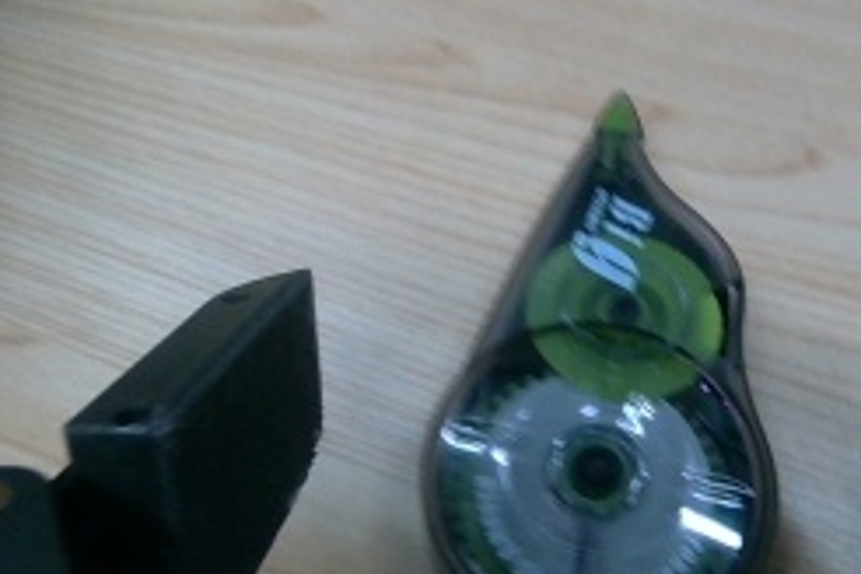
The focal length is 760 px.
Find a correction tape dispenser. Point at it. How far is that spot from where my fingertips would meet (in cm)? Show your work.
Where the fingertips would meet: pixel (594, 327), depth ≈ 11.2 cm
Correction tape dispenser: pixel (600, 484), depth ≈ 10.2 cm
Forward = object depth − fingertip depth = 10.2 − 11.2 = -1.0 cm
Right of the fingertips ≈ 0.0 cm
Down from the fingertips ≈ 2.1 cm
Total distance = √(forward² + right² + down²) = √((-1.0)² + 0.0² + 2.1²) = 2.3 cm
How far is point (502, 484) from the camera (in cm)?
10.3
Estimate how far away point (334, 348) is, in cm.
12.8
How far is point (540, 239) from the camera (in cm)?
12.9
